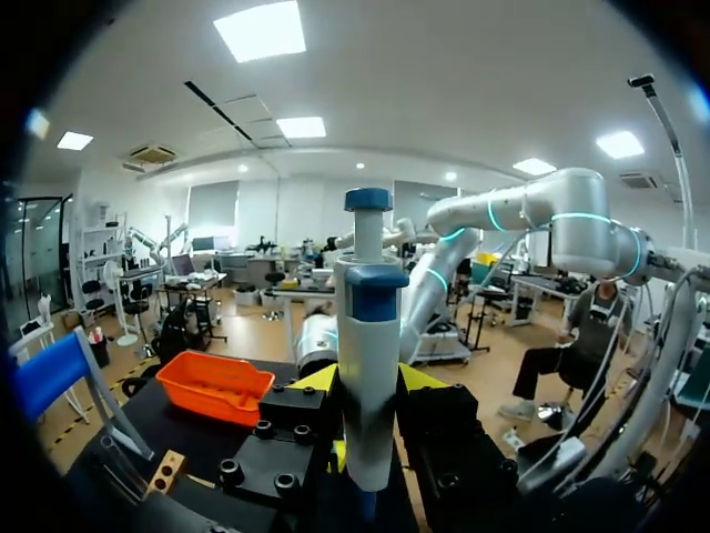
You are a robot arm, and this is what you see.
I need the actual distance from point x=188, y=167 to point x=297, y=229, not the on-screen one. Estimated: 2.72 meters.
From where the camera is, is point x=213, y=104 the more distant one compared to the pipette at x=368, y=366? Yes
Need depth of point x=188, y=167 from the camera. Estimated at 3.00 meters.
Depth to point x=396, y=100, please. That's 1.93 meters.
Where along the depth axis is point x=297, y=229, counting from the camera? Its depth is about 4.81 meters.
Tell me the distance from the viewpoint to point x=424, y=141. Around 2.96 meters.
